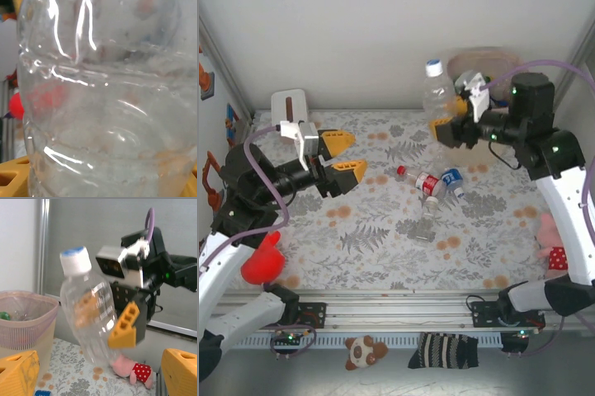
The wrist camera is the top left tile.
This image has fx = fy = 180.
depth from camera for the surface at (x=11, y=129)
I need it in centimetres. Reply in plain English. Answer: The range from the camera to the surface at (x=11, y=129) is 60.4 cm.
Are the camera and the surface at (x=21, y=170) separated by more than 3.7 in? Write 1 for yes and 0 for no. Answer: 0
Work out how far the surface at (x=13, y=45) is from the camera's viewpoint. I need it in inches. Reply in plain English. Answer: Looking through the camera, the surface at (x=13, y=45) is about 27.3 in away.
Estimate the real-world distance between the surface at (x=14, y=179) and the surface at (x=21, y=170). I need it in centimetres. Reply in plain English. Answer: The estimated distance from the surface at (x=21, y=170) to the surface at (x=14, y=179) is 0.5 cm.
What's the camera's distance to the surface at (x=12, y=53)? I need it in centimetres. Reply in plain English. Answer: Looking through the camera, the surface at (x=12, y=53) is about 71.5 cm away.
